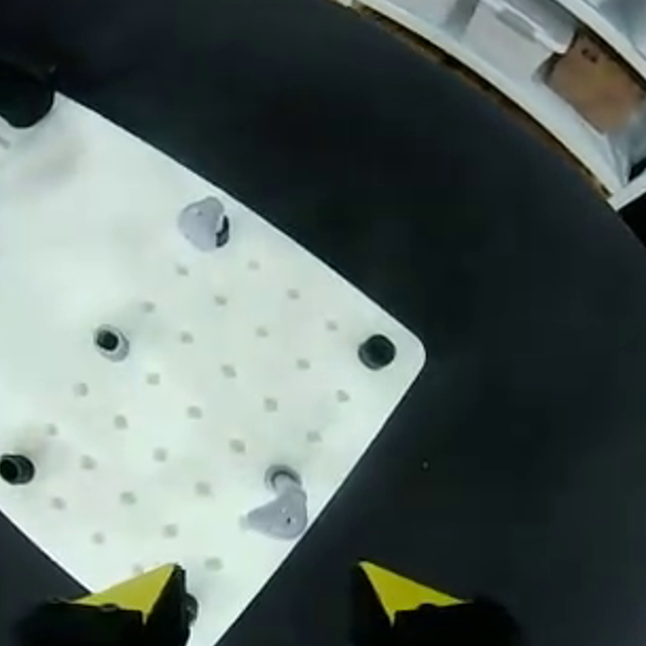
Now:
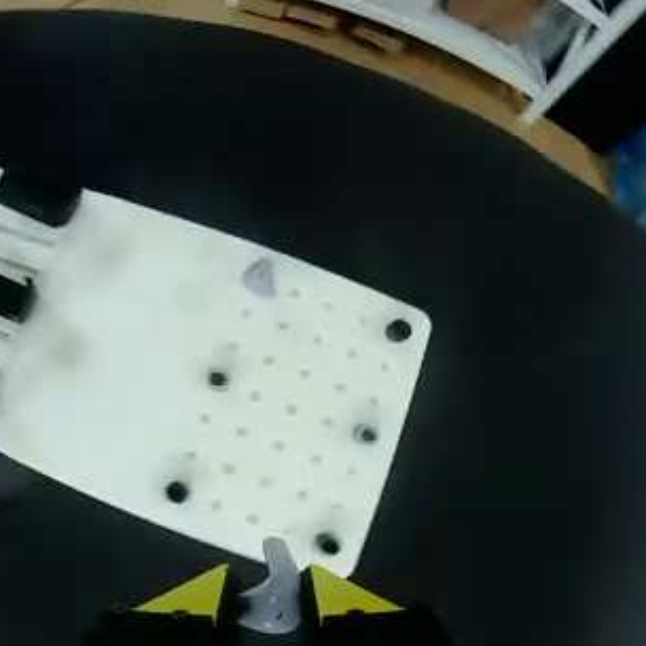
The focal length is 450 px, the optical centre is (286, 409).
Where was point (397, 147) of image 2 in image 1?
[445, 143]
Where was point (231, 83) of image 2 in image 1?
[275, 32]
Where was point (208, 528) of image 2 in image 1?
[42, 530]
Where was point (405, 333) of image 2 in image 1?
[385, 359]
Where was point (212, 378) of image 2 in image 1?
[105, 338]
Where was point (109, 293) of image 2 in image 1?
[36, 209]
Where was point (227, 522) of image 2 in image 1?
[67, 531]
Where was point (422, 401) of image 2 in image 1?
[382, 457]
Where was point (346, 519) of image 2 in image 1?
[220, 583]
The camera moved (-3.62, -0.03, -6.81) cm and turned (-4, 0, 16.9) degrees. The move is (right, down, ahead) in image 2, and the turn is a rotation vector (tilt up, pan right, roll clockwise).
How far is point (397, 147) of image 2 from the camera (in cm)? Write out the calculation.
In image 1: (445, 143)
Lens distortion: too large to triangulate
Estimated depth ≈ 25.8 cm
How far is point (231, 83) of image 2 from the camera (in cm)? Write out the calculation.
In image 1: (275, 32)
Lens distortion: too large to triangulate
Estimated depth ≈ 24.8 cm
